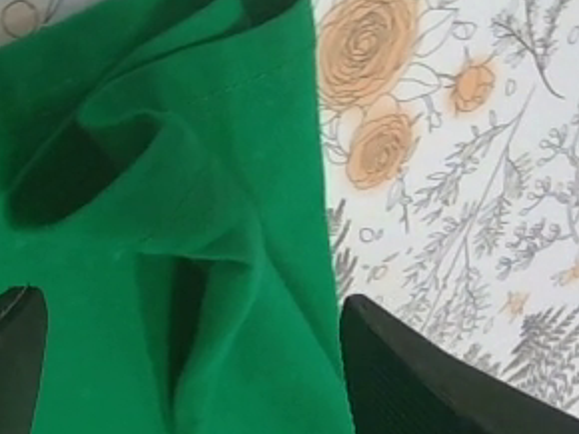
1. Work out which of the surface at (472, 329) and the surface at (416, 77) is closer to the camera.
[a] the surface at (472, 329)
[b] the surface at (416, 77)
b
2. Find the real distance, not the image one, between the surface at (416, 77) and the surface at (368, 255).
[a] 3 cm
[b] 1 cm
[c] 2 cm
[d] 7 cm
d
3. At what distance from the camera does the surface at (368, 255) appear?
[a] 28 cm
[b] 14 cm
a
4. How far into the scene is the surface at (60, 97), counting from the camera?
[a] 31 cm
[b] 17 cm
b
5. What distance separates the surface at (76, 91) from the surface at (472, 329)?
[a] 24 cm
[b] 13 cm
a
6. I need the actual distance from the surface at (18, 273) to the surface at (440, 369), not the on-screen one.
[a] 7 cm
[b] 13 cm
b
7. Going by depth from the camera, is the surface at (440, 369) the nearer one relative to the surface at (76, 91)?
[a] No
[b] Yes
b
